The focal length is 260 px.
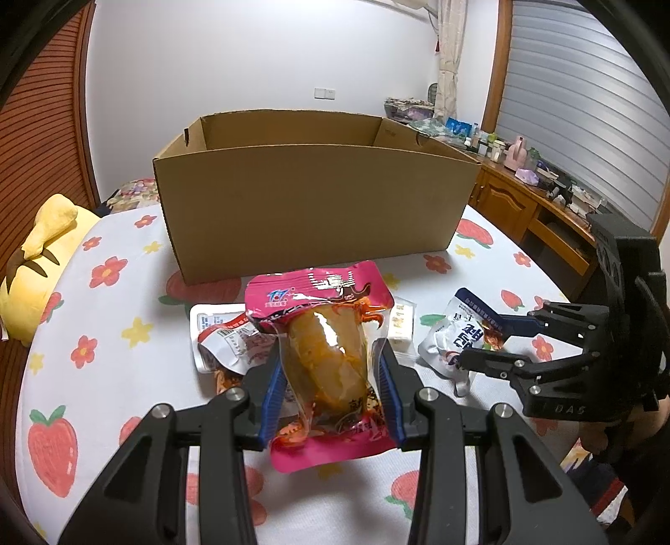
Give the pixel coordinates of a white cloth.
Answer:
[104, 315]

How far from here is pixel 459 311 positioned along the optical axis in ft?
0.684

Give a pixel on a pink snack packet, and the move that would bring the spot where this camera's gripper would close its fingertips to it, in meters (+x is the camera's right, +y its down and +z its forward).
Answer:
[326,361], offset (-0.002, -0.003, -0.036)

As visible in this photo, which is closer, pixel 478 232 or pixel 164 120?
pixel 478 232

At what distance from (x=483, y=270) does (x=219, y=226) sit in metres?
0.300

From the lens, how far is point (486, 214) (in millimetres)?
1255

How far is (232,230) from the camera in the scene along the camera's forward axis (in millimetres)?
191

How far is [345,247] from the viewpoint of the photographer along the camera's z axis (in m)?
0.247

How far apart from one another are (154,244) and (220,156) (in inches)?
7.06

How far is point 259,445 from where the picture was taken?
0.064m

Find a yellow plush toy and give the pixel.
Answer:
[38, 259]

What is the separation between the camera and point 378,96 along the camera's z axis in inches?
69.57

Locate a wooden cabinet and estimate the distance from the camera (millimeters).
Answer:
(515, 201), 1045 millimeters

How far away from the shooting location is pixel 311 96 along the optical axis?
1630 mm

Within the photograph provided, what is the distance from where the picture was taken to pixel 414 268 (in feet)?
0.890

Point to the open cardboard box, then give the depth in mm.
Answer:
(314,209), 204 mm

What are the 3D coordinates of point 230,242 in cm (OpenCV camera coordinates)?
(-8.5, -3.0, 19.9)

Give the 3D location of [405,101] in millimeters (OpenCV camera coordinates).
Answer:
(565, -1383, 1614)

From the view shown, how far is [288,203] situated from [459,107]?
2.195m

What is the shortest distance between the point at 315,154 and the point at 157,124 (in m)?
2.010

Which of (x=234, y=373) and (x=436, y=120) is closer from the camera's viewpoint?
(x=234, y=373)

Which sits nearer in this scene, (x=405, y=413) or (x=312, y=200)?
(x=405, y=413)
